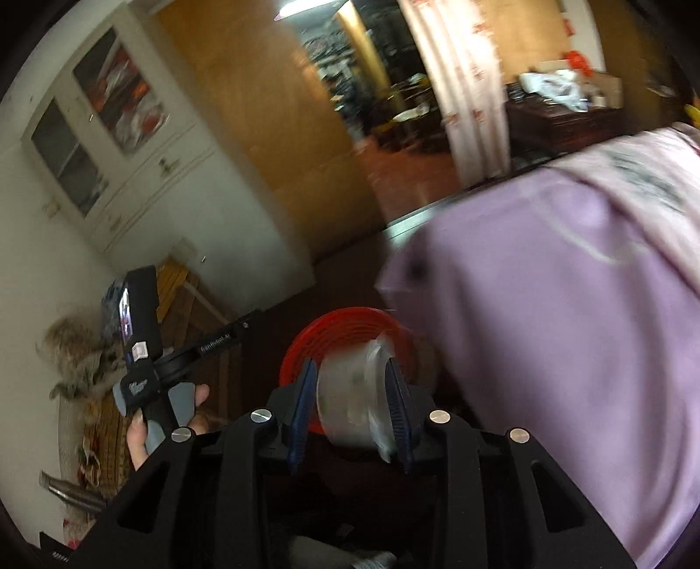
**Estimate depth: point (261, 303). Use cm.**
141.1 cm

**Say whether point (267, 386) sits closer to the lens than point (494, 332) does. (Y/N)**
N

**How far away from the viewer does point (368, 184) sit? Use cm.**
149.3 cm

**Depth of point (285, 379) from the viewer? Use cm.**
40.0 cm

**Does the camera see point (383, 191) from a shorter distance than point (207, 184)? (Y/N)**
N

